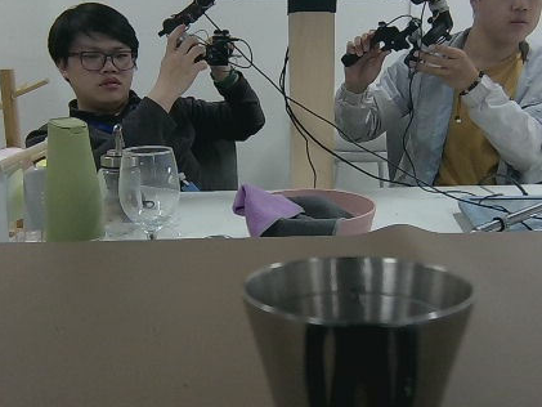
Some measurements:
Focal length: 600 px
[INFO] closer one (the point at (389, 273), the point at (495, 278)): point at (389, 273)
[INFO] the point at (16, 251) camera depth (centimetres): 67.2
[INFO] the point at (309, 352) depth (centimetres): 14.5
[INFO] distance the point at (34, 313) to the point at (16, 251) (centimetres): 17.7
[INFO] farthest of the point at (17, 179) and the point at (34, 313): point at (17, 179)
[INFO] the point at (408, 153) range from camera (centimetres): 164.2
